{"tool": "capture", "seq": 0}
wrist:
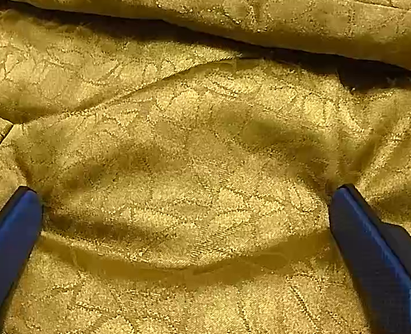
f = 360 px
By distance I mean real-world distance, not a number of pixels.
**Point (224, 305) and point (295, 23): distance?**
94 millimeters

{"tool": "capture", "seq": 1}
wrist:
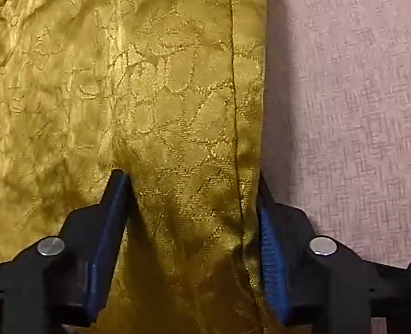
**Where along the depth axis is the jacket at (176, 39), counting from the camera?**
126 millimeters

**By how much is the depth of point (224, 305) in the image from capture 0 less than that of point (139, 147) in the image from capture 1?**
30 millimeters

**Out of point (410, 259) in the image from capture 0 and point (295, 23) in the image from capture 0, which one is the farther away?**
Point (295, 23) in the image from capture 0

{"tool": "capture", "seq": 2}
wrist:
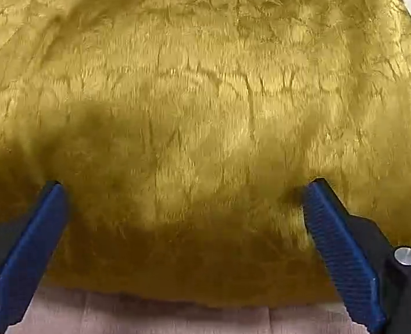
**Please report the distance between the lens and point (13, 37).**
136 millimeters

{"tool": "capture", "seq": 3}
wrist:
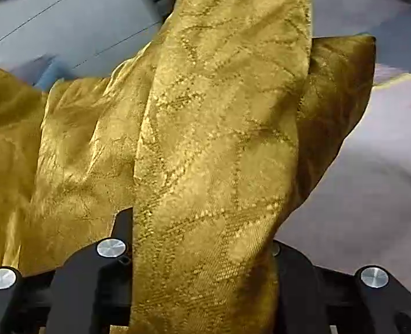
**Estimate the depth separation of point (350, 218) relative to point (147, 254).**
228 millimeters

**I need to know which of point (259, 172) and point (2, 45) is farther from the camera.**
Point (2, 45)

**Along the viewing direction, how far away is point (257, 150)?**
83 millimeters

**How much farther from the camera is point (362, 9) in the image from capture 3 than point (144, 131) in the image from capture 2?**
1826 millimeters

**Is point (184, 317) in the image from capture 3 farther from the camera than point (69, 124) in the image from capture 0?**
No

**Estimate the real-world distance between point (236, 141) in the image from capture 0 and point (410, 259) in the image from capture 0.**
66 millimeters

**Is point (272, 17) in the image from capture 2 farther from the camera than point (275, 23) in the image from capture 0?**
Yes

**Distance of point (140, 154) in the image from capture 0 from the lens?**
113 millimeters

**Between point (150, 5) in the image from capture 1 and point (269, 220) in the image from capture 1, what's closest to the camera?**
Point (269, 220) in the image from capture 1

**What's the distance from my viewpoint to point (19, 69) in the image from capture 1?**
196 millimeters

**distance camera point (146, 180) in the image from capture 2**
123 millimeters

